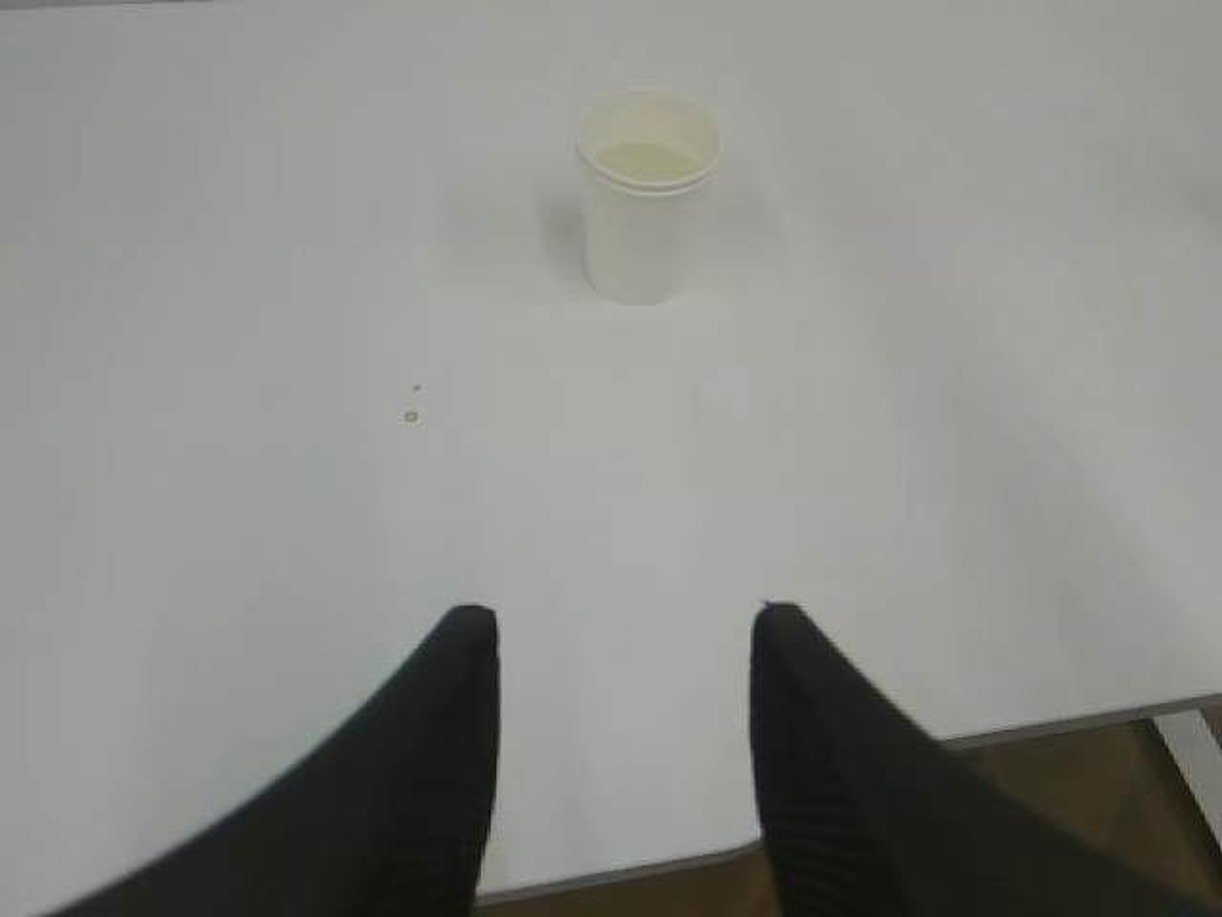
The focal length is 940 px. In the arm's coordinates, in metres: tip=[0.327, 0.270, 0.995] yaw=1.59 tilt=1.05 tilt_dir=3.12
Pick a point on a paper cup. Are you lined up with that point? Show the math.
Paper cup: at (646, 199)
Going straight down, the gripper lands: below the picture
Offset right in the picture ~ 0.024 m
Offset up in the picture ~ 0.300 m
Picture right, in the arm's axes = (cos(yaw), sin(yaw)) = (cos(1.59), sin(1.59)) = (-0.019, 1.000)
Picture up, in the arm's axes = (-sin(yaw), cos(yaw)) = (-1.000, -0.019)
Move = offset right * picture right + offset up * picture up = 0.024 * (-0.019, 1.000) + 0.300 * (-1.000, -0.019) = (-0.300, 0.018) m
New position = tip + move = (0.327, 0.270) + (-0.300, 0.018) = (0.027, 0.288) m
Distance to move = sqrt((-0.300)**2 + 0.018**2) = 0.301 m
Lined up (within 0.02 m)? 0.301 >= 0.02, so no
